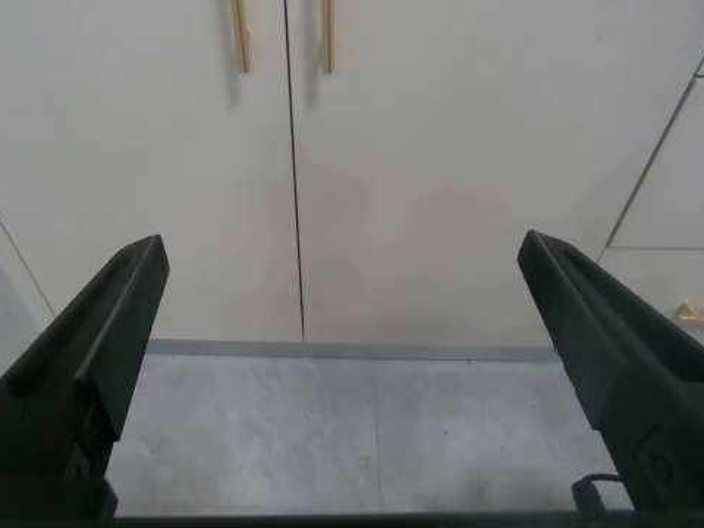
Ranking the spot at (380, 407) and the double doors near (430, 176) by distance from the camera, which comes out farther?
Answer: The spot at (380, 407).
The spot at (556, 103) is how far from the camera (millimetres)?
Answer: 526 mm.
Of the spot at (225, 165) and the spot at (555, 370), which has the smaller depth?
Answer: The spot at (225, 165).
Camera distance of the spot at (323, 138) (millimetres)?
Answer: 543 mm.
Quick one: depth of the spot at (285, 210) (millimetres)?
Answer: 609 mm.
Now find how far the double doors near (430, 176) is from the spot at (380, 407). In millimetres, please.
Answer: 425 mm.
